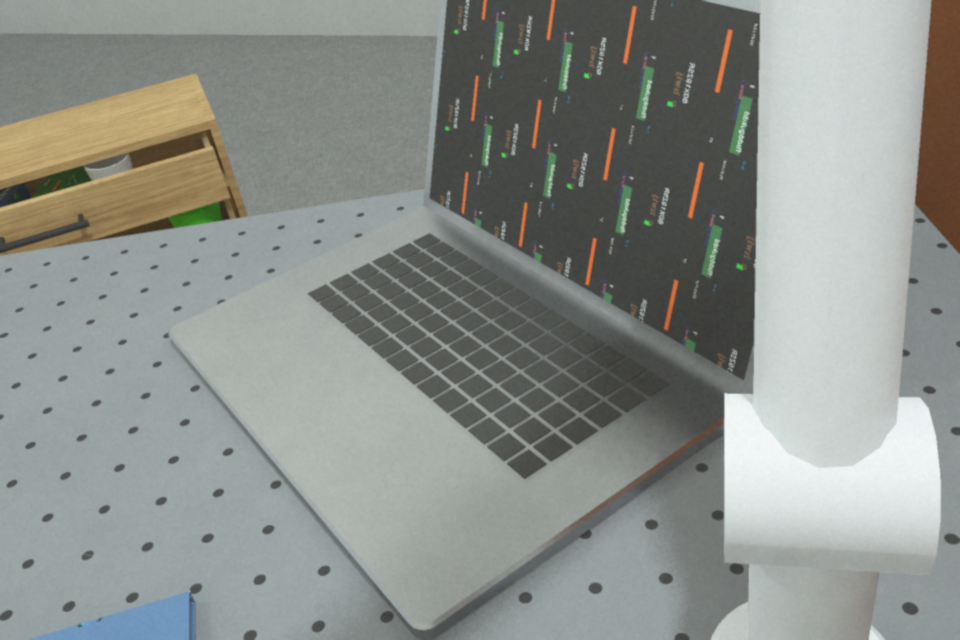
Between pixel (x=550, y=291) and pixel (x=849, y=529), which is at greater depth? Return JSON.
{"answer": "pixel (x=550, y=291)"}

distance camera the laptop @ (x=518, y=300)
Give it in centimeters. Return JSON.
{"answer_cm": 65.4}

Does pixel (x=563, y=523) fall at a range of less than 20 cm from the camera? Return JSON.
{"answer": false}

